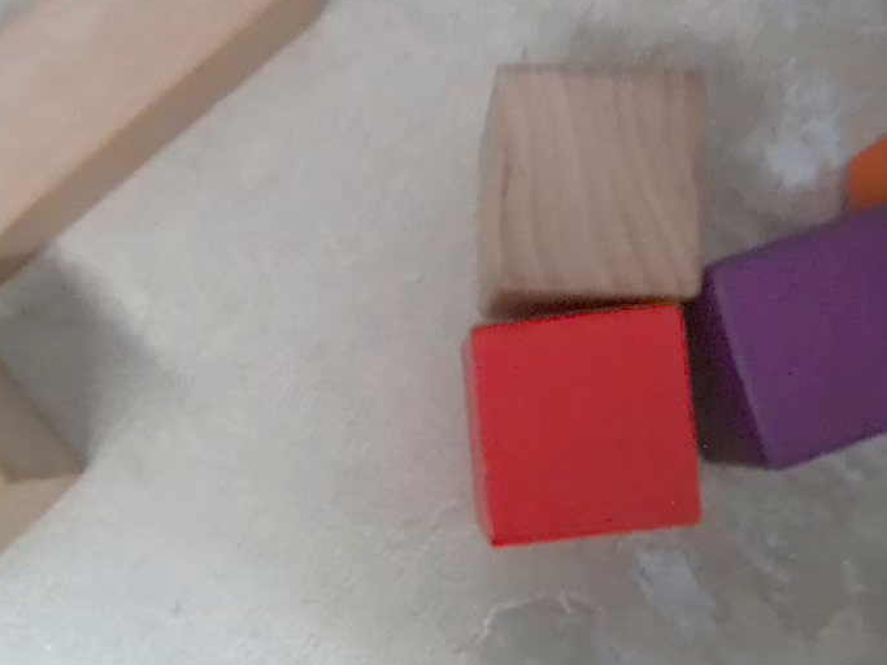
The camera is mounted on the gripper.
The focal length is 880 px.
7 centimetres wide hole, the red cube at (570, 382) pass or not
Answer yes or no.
yes
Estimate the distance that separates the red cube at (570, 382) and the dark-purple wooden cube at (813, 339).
The distance is about 3.6 centimetres.
